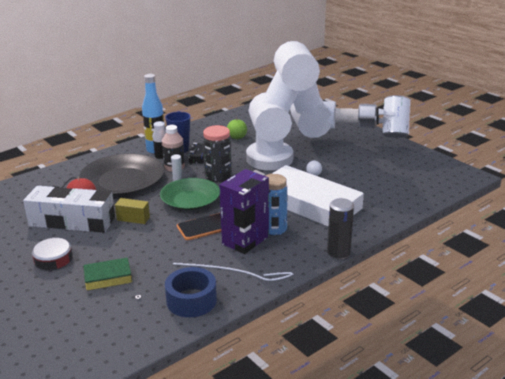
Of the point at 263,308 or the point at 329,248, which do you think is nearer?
the point at 263,308

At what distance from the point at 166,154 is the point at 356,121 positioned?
1.823 ft

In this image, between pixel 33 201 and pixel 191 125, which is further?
pixel 191 125

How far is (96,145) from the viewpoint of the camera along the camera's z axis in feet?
13.173

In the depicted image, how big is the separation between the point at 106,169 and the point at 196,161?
25.5 cm

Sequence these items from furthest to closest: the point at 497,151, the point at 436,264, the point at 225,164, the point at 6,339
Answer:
the point at 497,151
the point at 436,264
the point at 225,164
the point at 6,339

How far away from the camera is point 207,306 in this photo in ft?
4.269

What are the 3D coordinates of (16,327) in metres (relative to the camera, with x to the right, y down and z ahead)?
(-0.465, 0.271, 1.277)

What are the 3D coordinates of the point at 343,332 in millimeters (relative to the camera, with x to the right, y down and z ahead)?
(356, 557, 2536)

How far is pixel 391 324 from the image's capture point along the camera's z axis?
2.569m

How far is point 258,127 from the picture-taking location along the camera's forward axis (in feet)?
5.798

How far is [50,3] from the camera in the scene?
12.574 feet

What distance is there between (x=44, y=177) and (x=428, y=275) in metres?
1.747

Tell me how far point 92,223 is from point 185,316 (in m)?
0.399

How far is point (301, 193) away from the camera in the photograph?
5.335 feet

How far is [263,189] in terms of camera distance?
4.786ft

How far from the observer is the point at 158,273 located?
1.422 meters
